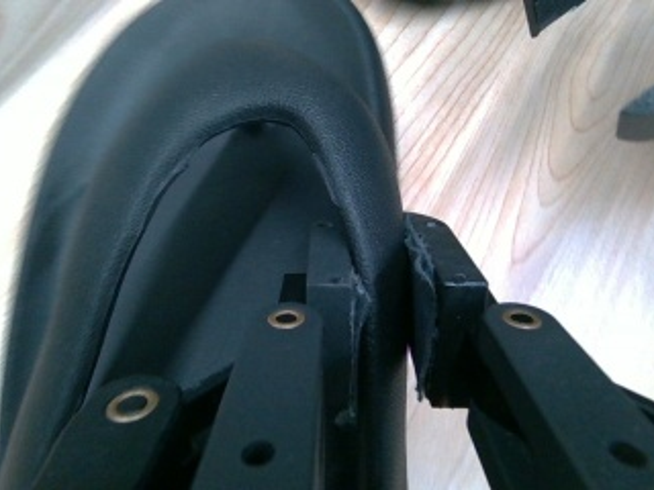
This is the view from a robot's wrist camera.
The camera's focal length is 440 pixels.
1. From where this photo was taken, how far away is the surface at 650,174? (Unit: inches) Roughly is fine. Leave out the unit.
8
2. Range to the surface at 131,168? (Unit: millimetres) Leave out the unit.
86
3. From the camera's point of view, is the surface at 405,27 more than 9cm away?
Yes
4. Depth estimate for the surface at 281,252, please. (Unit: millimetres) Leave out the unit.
116
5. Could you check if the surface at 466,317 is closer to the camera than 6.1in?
Yes
